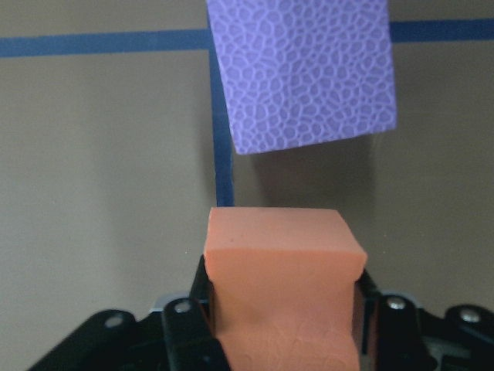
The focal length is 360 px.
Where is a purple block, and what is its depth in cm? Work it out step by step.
Position in the image: (306, 65)
Opposite edges: (221, 77), (391, 61)
Apparent span = √((391 − 221)² + (77 − 61)²) = 171 px
Actual span ≈ 5.7 cm
Depth = focal length × actual span ÷ apparent span = 360 × 5.7 ÷ 171 = 12.0 cm
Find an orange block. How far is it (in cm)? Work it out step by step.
Position in the image: (283, 267)
Opposite edges: (214, 289), (353, 289)
Apparent span = 353 − 214 = 139 px
Actual span ≈ 4.9 cm
Depth = focal length × actual span ÷ apparent span = 360 × 4.9 ÷ 139 = 12.7 cm
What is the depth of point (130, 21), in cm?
18.4
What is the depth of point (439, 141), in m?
0.193
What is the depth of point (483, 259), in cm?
20.9
